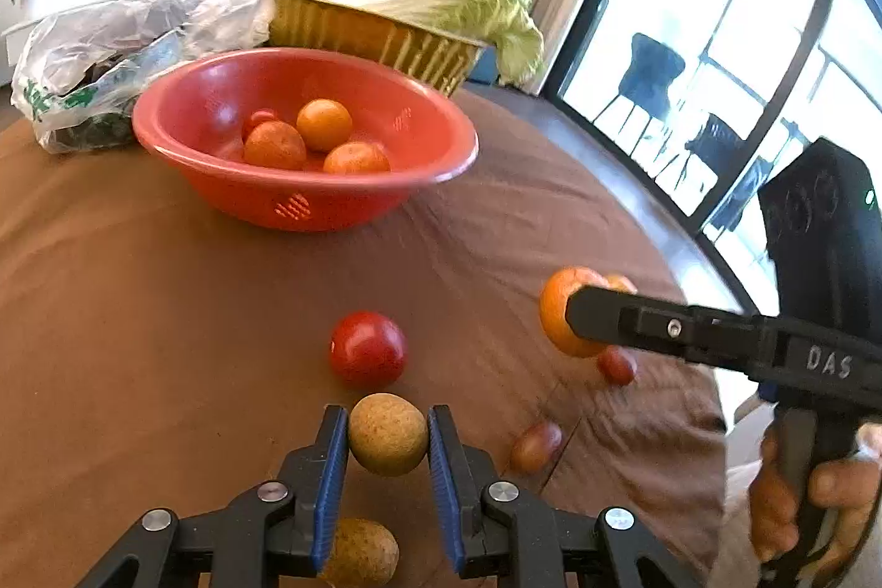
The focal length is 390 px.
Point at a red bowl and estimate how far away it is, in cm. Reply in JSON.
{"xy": [191, 115], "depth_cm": 19.1}
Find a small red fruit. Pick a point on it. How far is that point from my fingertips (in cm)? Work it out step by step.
Where the fingertips would meet: pixel (385, 420), depth ≈ 13.1 cm
Small red fruit: pixel (368, 346), depth ≈ 14.0 cm
Forward = object depth - fingertip depth = 14.0 - 13.1 = 0.9 cm
Right of the fingertips ≈ -0.6 cm
Down from the fingertips ≈ -2.5 cm
Straight-line distance = sqrt(forward^2 + right^2 + down^2) = sqrt(0.9^2 + (-0.6)^2 + (-2.5)^2) = 2.7 cm
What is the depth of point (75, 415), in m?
0.112
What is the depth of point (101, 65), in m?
0.213
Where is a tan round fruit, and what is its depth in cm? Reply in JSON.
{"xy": [389, 440], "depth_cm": 10.9}
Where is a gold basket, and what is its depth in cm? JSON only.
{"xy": [437, 59], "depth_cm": 27.3}
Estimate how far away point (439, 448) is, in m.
0.101
